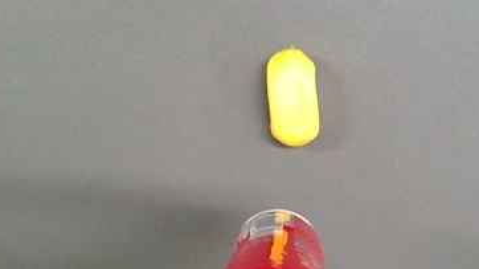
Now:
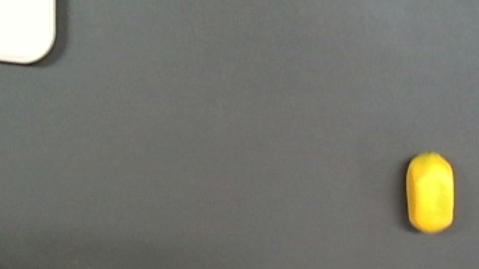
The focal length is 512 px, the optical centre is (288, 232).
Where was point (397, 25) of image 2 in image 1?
out of view
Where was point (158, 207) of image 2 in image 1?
out of view
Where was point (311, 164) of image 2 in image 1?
[156, 65]
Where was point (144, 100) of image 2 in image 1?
out of view
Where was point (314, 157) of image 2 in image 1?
[159, 55]
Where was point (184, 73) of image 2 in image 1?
out of view
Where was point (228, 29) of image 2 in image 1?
out of view
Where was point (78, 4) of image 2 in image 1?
out of view
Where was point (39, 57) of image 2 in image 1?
out of view
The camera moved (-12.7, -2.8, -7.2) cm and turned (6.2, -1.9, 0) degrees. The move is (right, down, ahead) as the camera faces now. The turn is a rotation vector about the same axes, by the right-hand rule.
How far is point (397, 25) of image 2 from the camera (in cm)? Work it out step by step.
Same point in image 1: out of view, so can't triangulate
Depth ≈ 51.0 cm
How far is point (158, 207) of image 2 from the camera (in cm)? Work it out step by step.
Same point in image 1: out of view, so can't triangulate
Depth ≈ 55.8 cm
